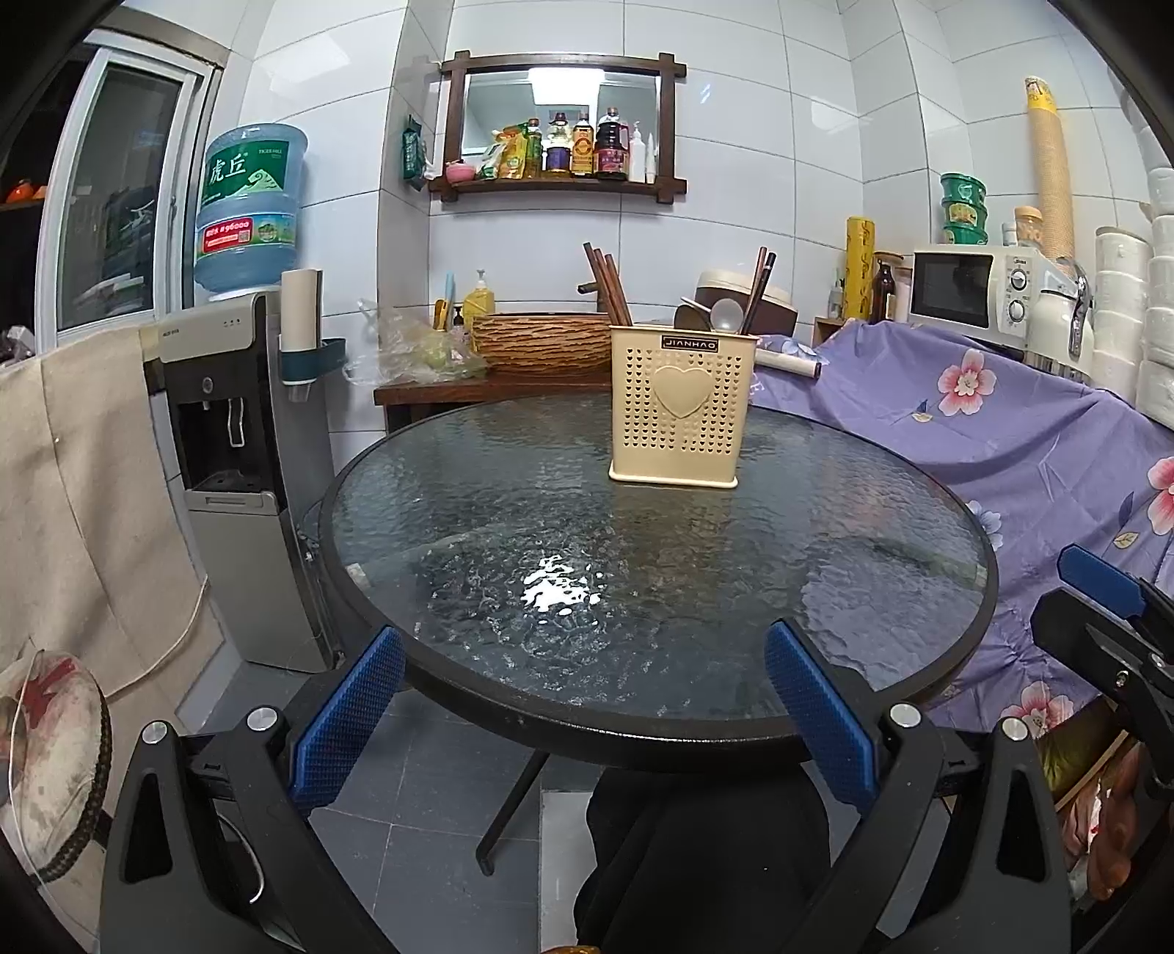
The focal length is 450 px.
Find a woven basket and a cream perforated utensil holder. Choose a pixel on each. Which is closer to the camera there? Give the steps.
Woven basket: pixel (544, 343), depth ≈ 94.3 cm
Cream perforated utensil holder: pixel (679, 385), depth ≈ 41.1 cm
Compare the depths: 41.1 < 94.3
Answer: cream perforated utensil holder
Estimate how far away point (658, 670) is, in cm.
22.7
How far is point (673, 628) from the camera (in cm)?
25.9
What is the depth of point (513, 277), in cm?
126.0
